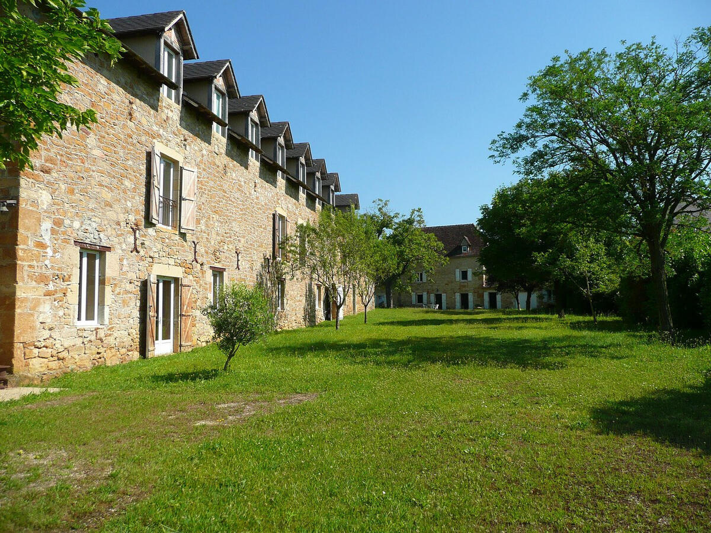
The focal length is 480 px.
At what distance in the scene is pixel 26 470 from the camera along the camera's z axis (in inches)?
167

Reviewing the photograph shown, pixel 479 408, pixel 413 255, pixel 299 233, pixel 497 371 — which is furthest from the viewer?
pixel 413 255

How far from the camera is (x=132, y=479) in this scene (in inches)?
160

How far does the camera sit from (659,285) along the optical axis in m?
13.4

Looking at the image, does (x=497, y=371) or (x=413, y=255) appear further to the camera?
(x=413, y=255)

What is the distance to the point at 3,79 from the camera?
454 centimetres

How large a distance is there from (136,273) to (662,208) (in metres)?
13.3

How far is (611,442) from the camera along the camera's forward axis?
514 centimetres

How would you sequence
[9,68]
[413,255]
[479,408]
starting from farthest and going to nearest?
[413,255] → [479,408] → [9,68]

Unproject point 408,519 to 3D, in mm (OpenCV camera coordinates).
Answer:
(381, 1816, 3479)

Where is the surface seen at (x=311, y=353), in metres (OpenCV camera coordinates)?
(-1.13, 2.24, 12.38)

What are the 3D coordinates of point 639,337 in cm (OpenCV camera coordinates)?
(868, 219, 1483)

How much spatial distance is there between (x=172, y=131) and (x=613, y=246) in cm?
1627

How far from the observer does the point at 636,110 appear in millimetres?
12133

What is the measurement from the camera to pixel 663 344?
12711 millimetres

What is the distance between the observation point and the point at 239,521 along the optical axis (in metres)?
3.42

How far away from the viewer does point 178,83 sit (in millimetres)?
12648

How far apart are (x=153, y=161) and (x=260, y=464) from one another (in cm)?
923

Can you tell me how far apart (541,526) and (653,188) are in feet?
39.6

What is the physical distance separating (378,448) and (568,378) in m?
5.36

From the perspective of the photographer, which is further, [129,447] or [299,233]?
[299,233]

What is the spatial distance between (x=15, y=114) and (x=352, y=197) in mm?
34422

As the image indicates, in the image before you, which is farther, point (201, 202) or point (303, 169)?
point (303, 169)
